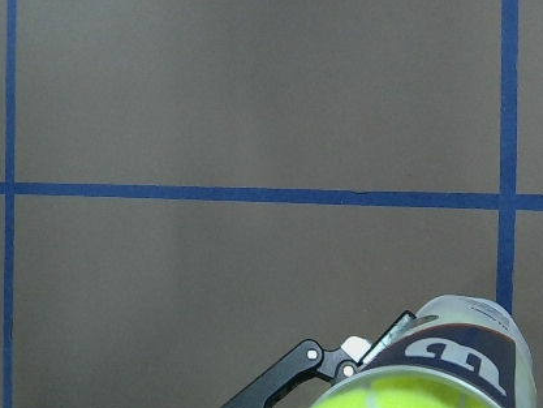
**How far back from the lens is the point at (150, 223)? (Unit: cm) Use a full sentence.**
The z-distance from the camera to the point at (150, 223) is 46.8 cm.

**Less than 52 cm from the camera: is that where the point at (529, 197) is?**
yes

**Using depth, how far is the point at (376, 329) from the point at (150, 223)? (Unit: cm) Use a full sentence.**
The Euclidean distance from the point at (376, 329) to the point at (150, 223) measures 19.0 cm.

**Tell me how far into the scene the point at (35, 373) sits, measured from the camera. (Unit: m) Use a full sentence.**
Along the camera's viewing axis, the point at (35, 373) is 0.514 m out.

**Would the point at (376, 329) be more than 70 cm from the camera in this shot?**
no

